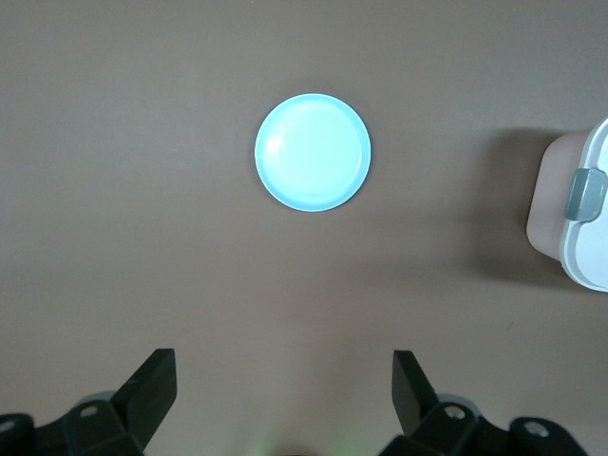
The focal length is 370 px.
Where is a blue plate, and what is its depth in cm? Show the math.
Location: (313, 147)
Edges: (312, 94), (312, 211)
Apparent size = 211 - 94 = 117 px
Actual size ~ 18.4 cm
Depth = focal length * actual size / apparent size = 370 * 18.4 / 117 = 58.2 cm
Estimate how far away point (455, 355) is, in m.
0.658
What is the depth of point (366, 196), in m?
0.615
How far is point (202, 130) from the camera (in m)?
0.601
